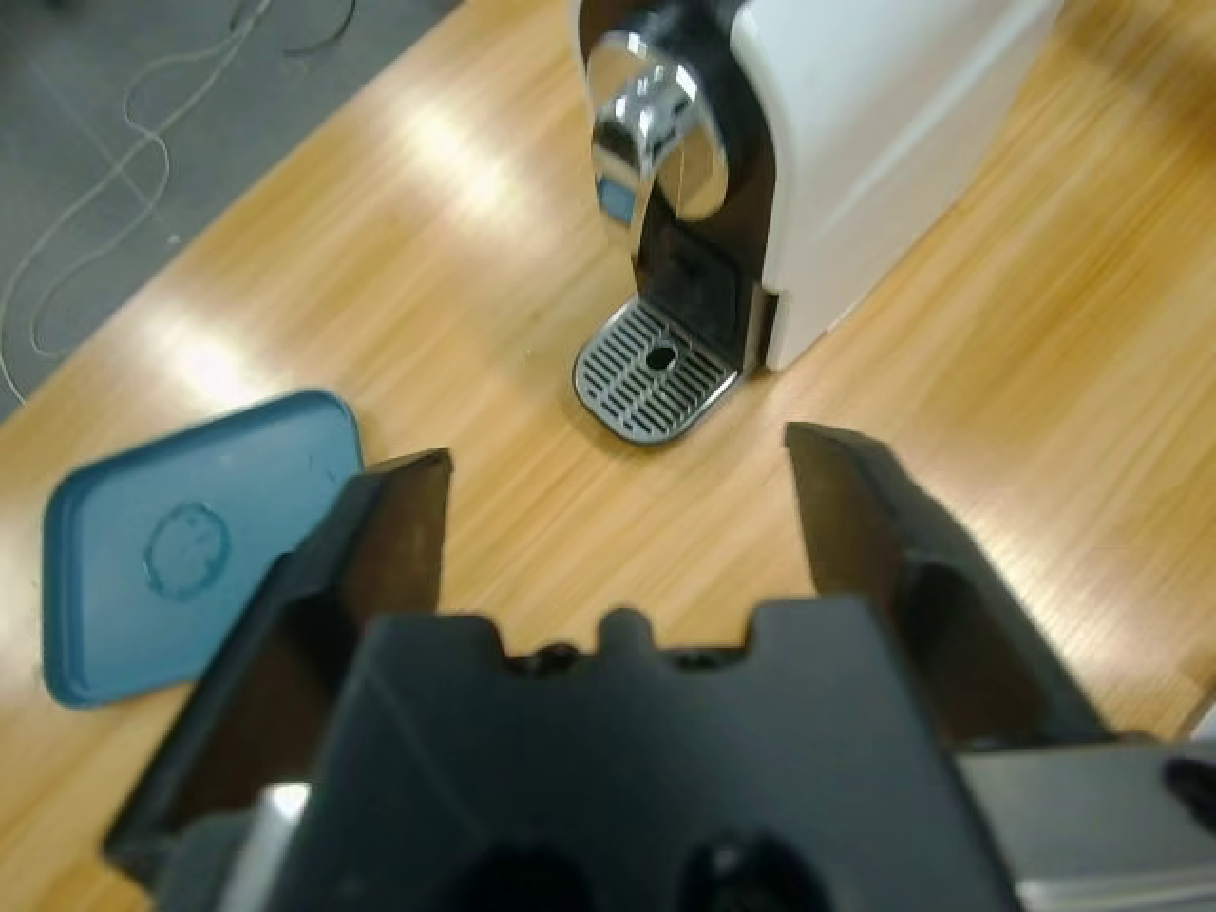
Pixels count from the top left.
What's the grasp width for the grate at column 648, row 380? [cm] 8.3 cm
